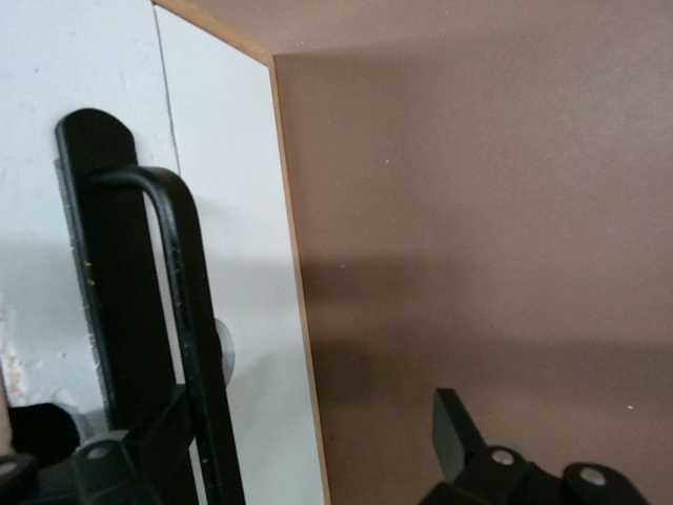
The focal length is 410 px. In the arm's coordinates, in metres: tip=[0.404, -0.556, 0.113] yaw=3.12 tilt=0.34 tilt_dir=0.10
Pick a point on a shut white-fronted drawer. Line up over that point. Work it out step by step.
Shut white-fronted drawer: at (237, 315)
Spot straight below the gripper: (385, 324)
Error right in the image ~ -0.063 m
Error up in the image ~ 0.024 m
Image right, in the arm's axes = (cos(yaw), sin(yaw)) = (cos(3.12), sin(3.12)) = (-1.000, 0.022)
Image up, in the arm's axes = (-sin(yaw), cos(yaw)) = (-0.022, -1.000)
Move = error right * image right + error up * image up = -0.063 * (-1.000, 0.022) + 0.024 * (-0.022, -1.000) = (0.062, -0.025) m
Goal = tip + move = (0.404, -0.556) + (0.062, -0.025) = (0.466, -0.581) m
Distance to move = sqrt(0.062**2 + (-0.025)**2) = 0.067 m
Lined up to begin with (within 0.02 m)? 0.067 >= 0.02, so no
